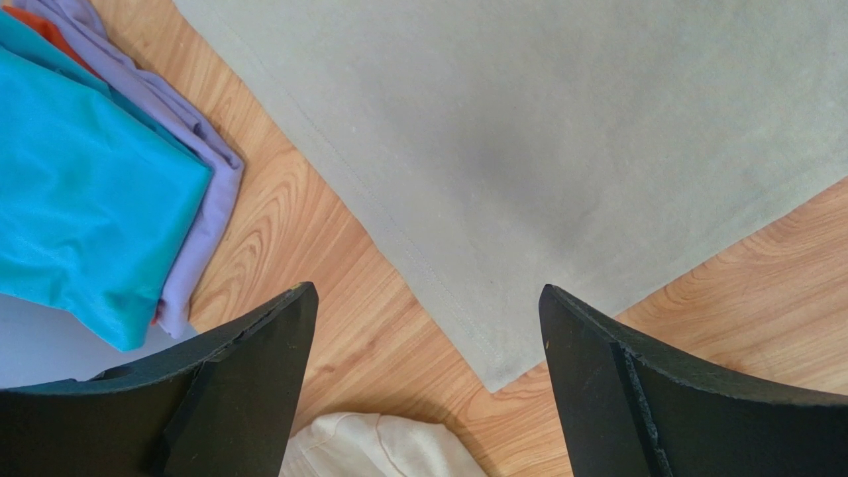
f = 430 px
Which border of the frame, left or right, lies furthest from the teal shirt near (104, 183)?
Right.

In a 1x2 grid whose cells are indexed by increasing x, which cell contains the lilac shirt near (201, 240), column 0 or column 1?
Column 0.

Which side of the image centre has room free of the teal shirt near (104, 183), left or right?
Right.

